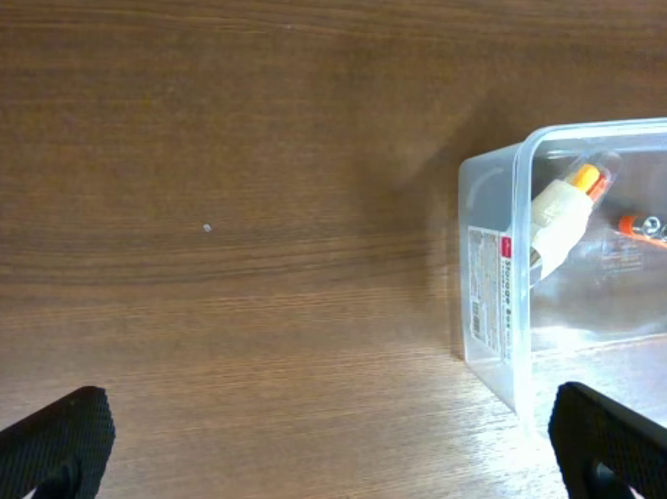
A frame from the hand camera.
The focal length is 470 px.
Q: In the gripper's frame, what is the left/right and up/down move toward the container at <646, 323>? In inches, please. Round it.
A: Right by 10 inches; down by 6 inches
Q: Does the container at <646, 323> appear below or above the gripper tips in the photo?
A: Above
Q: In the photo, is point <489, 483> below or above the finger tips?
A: Below
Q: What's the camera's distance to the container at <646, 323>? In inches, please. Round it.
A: 16 inches
